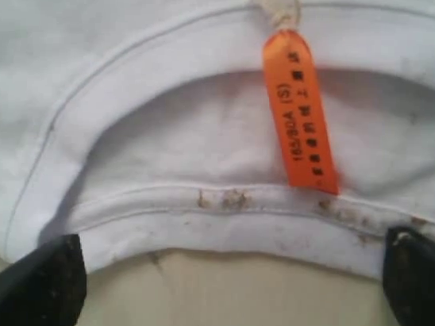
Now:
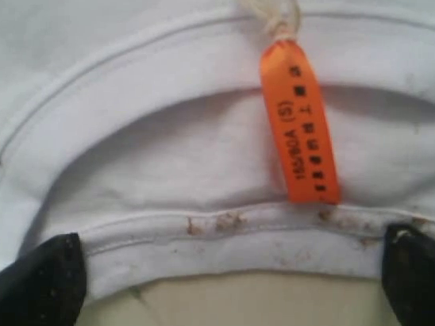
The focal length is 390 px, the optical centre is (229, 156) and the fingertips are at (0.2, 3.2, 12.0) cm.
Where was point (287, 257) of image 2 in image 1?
[287, 242]
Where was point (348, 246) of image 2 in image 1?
[347, 240]
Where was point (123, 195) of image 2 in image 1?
[148, 164]
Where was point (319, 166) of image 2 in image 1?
[316, 149]
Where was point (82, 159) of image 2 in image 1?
[115, 127]
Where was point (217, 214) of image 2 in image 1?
[225, 189]
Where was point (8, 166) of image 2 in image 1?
[58, 131]
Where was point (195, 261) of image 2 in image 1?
[203, 236]
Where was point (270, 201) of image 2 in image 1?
[274, 183]
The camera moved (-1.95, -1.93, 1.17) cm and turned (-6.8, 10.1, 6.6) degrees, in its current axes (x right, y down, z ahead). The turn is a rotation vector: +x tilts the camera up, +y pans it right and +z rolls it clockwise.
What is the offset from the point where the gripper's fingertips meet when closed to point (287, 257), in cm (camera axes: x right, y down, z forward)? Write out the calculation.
Same point in image 1: (287, 242)
Lens distortion: small
With the camera's turn undone = (287, 242) rotated by (6.8, -10.1, -6.6) degrees = (224, 191)
Parallax in y = 191 - 257 = -66 px
Pixels from centre = 191 - 156 = 35 px
Depth = (focal length · move down - pixels from centre · move ahead) / parallax = (390 · (-1.93) - 35 · 1.17) / (-66) = (-752.7 - 40.95) / (-66) = -793.65 / (-66) = 12.0 cm
Right of the camera = (x - centre x) · depth / focal length = (287 - 229) · 12.0 / 390 = 1.8 cm
Down from the camera = (y - centre y) · depth / focal length = (257 - 156) · 12.0 / 390 = 3.1 cm
Offset = (right, down, depth) - fingertips = (1.8, 3.1, 12.0) - (0.2, 3.2, 12.0) = (1.6, -0.1, 0.0) cm
If I closed now, would that point be between the fingertips? yes
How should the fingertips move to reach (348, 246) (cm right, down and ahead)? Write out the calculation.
Same point in image 1: (347, 240)
Lens distortion: small
With the camera's turn undone = (347, 240) rotated by (6.8, -10.1, -6.6) degrees = (280, 181)
Parallax in x = 280 - 348 = -68 px
Pixels from centre = 280 - 229 = 51 px
Depth = (focal length · move right - pixels from centre · move ahead) / parallax = (390 · (-1.95) - 51 · 1.17) / (-68) = (-760.5 - 59.67) / (-68) = -820.17 / (-68) = 12.1 cm
Right of the camera = (x - centre x) · depth / focal length = (348 - 229) · 12.1 / 390 = 3.7 cm
Down from the camera = (y - centre y) · depth / focal length = (246 - 156) · 12.1 / 390 = 2.8 cm
Offset = (right, down, depth) - fingertips = (3.7, 2.8, 12.1) - (0.2, 3.2, 12.0) = (3.5, -0.4, 0.1) cm
If I closed now, would that point be between the fingertips? maybe
